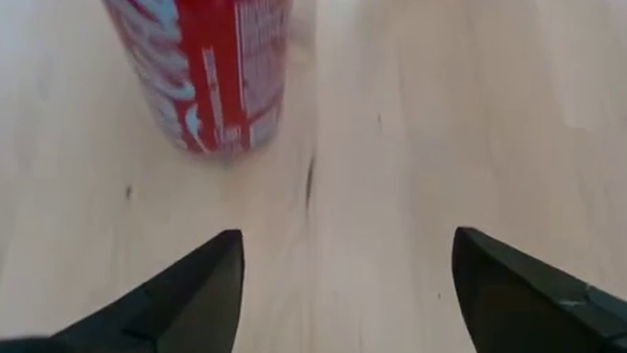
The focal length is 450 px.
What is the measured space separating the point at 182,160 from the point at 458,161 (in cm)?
14.4

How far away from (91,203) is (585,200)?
25.3 cm

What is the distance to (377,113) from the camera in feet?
0.82

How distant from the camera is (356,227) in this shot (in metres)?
0.22

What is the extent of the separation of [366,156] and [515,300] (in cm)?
16.2

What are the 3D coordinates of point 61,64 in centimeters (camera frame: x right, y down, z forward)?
(-13.8, -6.1, 24.4)

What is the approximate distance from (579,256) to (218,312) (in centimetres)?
21.2

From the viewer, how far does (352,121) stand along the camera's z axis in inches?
9.70

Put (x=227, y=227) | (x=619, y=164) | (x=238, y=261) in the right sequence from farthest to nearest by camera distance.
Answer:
(x=619, y=164), (x=227, y=227), (x=238, y=261)

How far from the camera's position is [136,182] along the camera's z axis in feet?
0.73

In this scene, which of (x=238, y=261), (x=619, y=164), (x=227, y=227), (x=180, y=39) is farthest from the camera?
(x=619, y=164)

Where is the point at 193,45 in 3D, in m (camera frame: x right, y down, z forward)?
(-0.039, -0.043, 0.146)

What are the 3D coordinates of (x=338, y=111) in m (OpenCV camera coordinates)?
(0.014, -0.035, 0.248)

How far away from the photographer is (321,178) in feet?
0.76

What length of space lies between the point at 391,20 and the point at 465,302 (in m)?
0.21

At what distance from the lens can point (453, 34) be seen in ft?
0.91

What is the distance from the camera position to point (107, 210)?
21.6cm

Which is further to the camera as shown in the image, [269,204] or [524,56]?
[524,56]

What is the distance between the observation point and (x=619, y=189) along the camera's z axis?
9.67 inches

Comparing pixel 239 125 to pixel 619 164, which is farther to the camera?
pixel 619 164

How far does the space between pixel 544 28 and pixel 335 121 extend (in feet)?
0.50

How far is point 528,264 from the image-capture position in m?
0.09

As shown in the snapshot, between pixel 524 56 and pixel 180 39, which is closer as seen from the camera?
pixel 180 39
